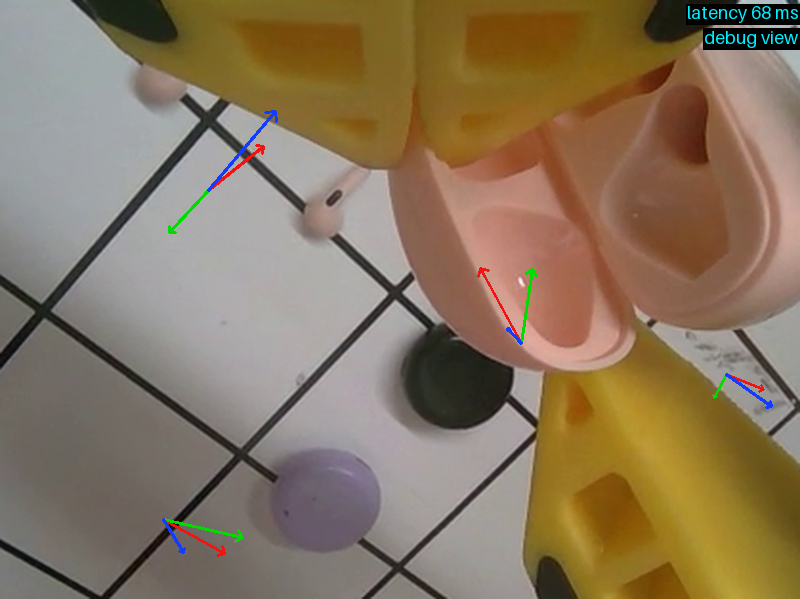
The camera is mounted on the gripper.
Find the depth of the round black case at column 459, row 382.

326 millimeters

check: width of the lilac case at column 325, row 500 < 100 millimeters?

Yes

